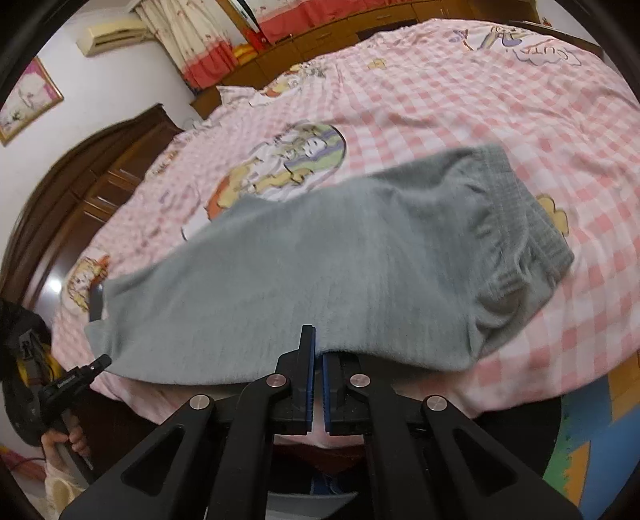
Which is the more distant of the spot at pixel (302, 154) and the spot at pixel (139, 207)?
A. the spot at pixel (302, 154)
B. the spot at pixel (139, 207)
B
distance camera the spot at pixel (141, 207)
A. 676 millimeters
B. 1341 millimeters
A
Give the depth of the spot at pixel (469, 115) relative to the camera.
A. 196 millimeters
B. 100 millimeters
A
